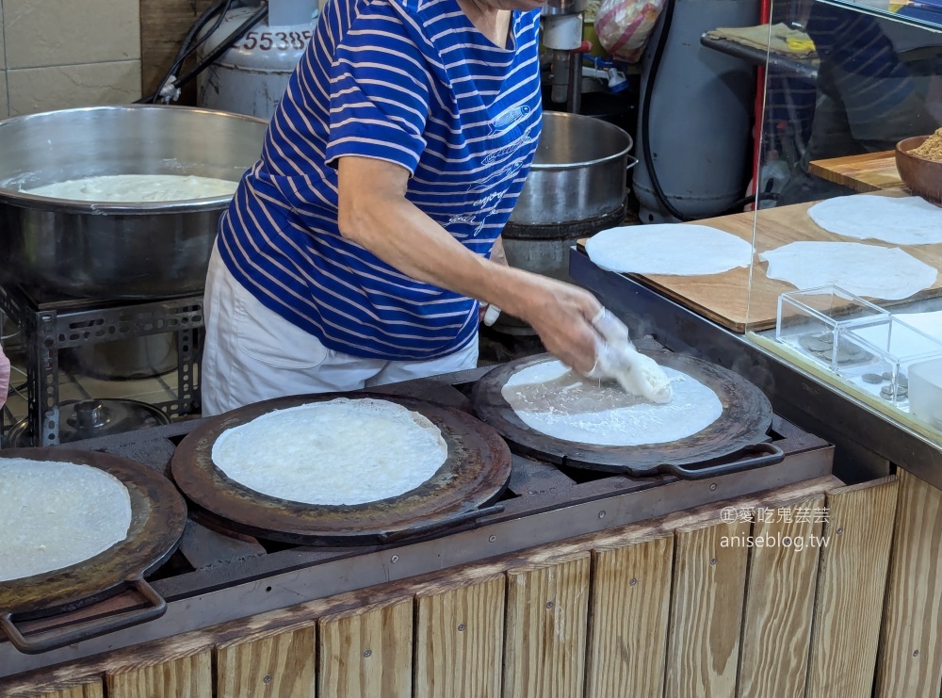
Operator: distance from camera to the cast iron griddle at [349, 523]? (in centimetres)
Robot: It's roughly 181.7 centimetres from the lens.
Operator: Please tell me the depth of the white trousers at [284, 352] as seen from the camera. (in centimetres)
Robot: Estimated at 228.3 centimetres.
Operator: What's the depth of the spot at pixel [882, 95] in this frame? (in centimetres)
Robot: 229.7 centimetres from the camera.
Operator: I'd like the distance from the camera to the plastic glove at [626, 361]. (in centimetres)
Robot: Its depth is about 205.5 centimetres.
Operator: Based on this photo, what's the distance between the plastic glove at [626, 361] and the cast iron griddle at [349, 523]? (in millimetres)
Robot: Close to 433 millimetres.
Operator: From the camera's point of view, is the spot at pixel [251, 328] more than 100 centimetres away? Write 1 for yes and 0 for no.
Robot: 1
